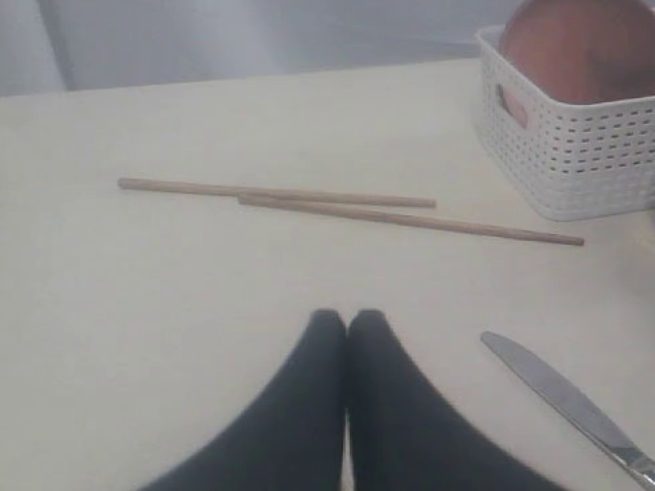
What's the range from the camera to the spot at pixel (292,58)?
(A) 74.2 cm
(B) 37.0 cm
(A) 74.2 cm
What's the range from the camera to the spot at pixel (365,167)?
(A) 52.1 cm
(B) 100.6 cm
(A) 52.1 cm
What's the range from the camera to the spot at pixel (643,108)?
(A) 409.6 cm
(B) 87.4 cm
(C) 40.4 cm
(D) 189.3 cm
(C) 40.4 cm
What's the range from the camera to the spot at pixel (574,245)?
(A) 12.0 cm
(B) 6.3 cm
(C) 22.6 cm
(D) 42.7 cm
(D) 42.7 cm
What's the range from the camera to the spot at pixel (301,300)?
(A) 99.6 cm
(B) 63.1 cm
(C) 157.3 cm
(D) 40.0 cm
(D) 40.0 cm
